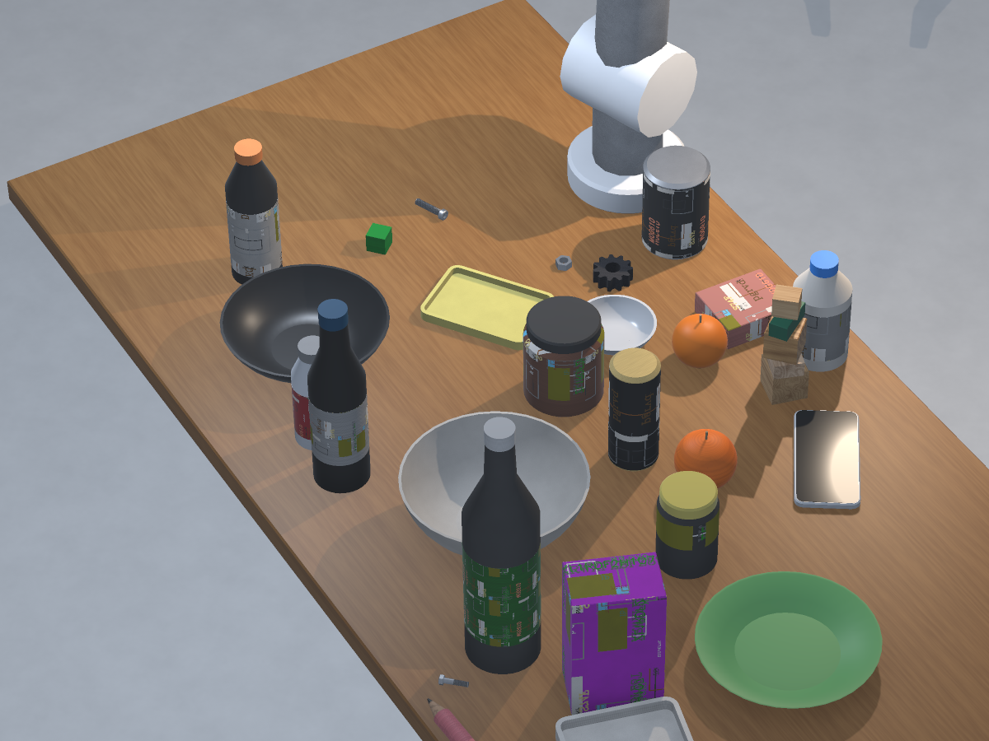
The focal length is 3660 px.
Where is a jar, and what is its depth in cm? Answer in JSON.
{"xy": [687, 525], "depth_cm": 365.3}
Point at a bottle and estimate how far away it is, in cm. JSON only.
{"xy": [338, 406], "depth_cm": 372.5}
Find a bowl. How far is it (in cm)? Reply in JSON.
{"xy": [459, 468], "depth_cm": 380.5}
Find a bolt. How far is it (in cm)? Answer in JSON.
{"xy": [433, 209], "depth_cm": 412.9}
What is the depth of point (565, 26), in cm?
549.8
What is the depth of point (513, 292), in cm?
403.2
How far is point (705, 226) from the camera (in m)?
4.061
